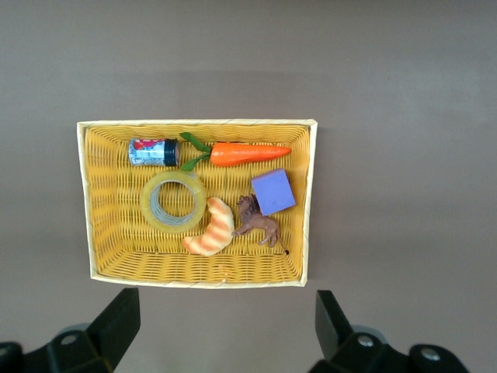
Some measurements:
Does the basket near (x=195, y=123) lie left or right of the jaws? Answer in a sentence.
With respect to the fingers, the basket near (x=195, y=123) is located on the left.

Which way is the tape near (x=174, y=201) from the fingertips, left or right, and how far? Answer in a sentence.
Centering the tool tip on the tape near (x=174, y=201) calls for a sideways translation of 12.9 centimeters left.

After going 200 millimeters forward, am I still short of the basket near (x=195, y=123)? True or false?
true

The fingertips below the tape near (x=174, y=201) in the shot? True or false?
True.

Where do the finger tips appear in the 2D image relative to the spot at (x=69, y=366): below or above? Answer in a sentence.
The finger tips appear above the spot at (x=69, y=366) in the 2D image.

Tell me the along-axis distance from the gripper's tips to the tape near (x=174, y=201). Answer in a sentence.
The fingertips would draw even with the tape near (x=174, y=201) after a forward move of 40.6 centimeters.

